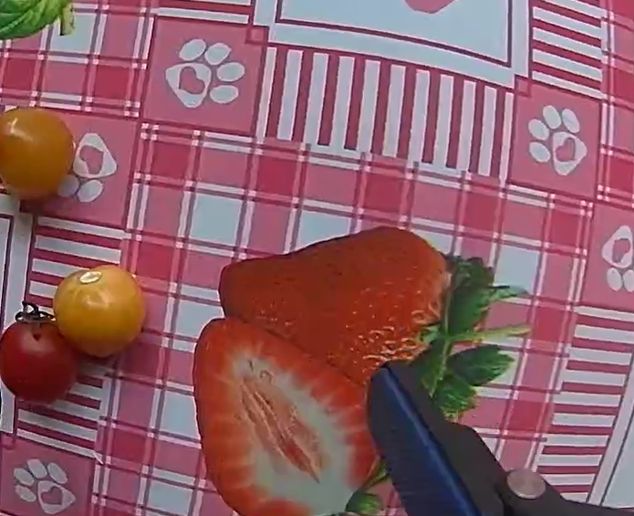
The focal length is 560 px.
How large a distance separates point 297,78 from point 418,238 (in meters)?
0.050

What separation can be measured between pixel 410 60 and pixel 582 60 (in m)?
0.055

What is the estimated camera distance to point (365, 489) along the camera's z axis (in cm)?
14.6

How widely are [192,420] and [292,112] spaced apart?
0.084 metres

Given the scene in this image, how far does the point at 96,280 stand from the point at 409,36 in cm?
9.9

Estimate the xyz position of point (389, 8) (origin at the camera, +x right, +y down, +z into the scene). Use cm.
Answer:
(2.2, -6.3, 13.6)

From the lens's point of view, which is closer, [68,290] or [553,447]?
[68,290]

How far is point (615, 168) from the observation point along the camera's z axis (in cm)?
14.7

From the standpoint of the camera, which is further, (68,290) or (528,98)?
(528,98)

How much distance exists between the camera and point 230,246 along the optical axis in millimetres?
140

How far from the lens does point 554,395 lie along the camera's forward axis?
150 mm

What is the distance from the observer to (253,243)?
140 mm

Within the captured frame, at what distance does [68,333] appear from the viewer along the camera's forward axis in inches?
4.77

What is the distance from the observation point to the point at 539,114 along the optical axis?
0.143 meters

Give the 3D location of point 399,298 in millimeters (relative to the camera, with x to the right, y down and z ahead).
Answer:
(21, 10, 142)

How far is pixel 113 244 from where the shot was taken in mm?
138

